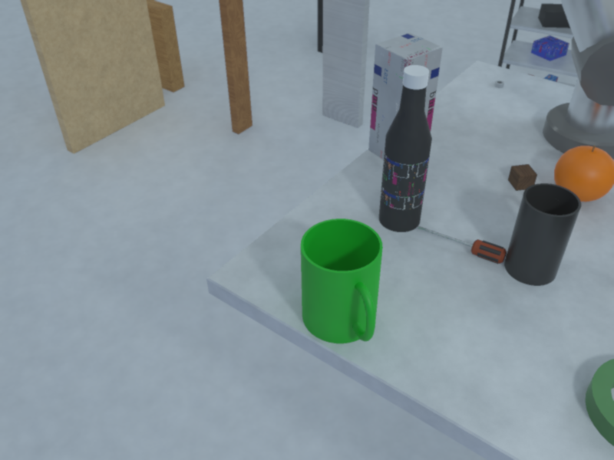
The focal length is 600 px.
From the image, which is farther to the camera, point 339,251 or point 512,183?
point 512,183

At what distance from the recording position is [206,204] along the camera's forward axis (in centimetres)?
242.0

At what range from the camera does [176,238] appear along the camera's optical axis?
7.428ft

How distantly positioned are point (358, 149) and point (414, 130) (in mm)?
1975

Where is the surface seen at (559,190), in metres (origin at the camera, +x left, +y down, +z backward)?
(-0.312, -0.049, -0.744)

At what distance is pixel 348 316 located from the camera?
673 millimetres

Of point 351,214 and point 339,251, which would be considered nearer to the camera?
point 339,251

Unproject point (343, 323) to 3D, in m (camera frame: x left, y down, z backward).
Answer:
(-0.041, 0.106, -0.680)

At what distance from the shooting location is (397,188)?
2.647 feet

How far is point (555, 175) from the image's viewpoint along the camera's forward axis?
896 millimetres

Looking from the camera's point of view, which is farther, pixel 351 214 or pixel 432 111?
pixel 432 111

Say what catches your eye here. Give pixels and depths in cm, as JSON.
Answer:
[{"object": "mug", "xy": [541, 233], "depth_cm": 71.8}, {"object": "cube", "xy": [522, 176], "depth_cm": 90.7}]

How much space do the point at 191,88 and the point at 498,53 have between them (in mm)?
1758

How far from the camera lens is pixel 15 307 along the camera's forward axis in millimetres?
2002

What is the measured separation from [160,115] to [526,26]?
1.72 metres

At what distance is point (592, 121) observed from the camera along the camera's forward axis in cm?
97.1

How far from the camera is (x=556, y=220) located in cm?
70.1

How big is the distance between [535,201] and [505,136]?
0.31m
